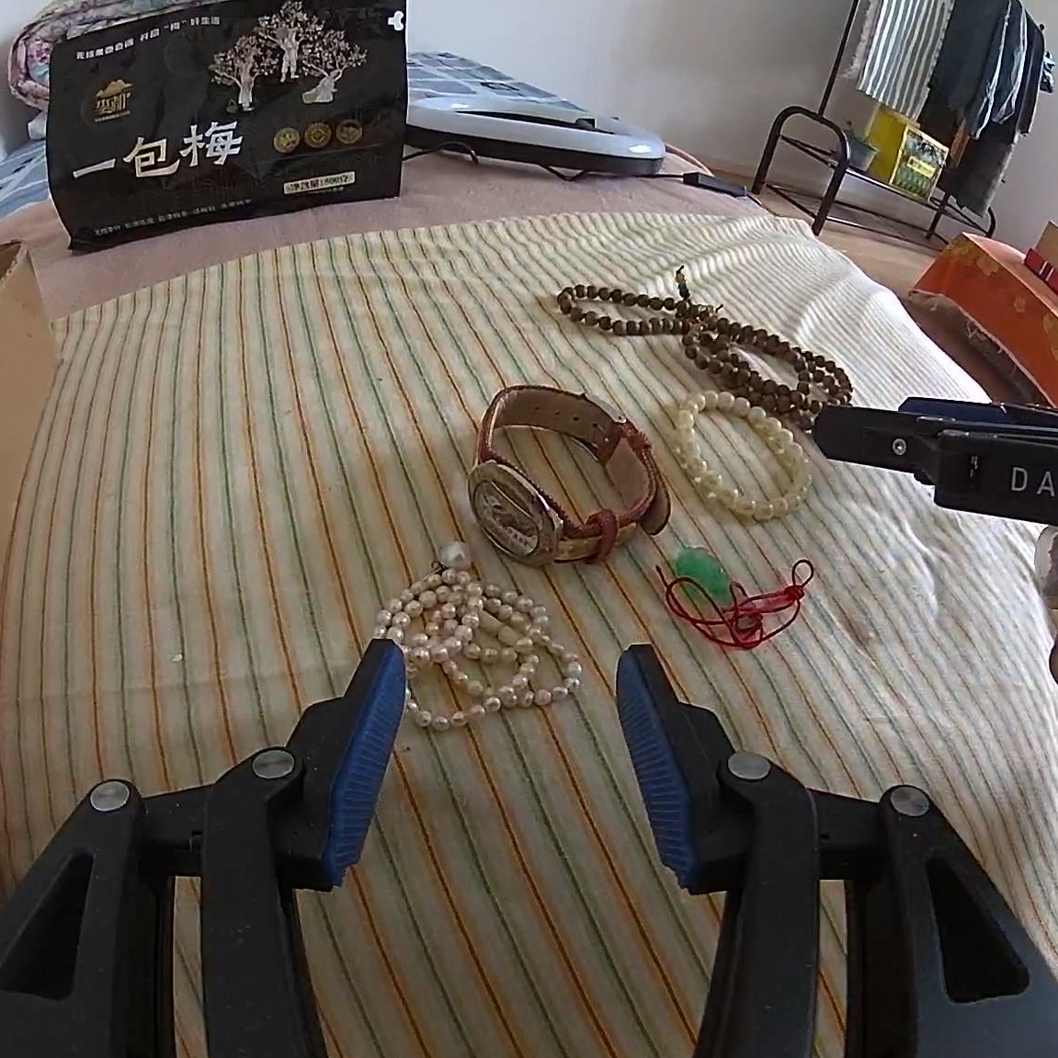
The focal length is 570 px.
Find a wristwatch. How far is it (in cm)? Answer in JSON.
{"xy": [527, 524], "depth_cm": 15.5}
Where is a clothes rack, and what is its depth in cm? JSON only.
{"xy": [837, 159], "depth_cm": 132.1}
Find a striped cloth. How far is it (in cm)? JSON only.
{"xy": [251, 458], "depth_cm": 17.2}
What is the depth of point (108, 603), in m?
0.132
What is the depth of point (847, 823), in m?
0.064
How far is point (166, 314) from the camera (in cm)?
21.9
